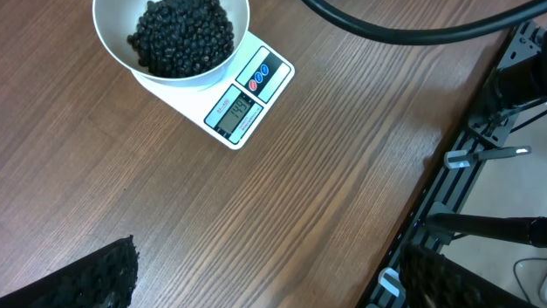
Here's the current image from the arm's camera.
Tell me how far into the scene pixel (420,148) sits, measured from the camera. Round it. 0.45 m
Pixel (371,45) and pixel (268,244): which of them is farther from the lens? pixel (371,45)
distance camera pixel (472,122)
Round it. 0.43 m
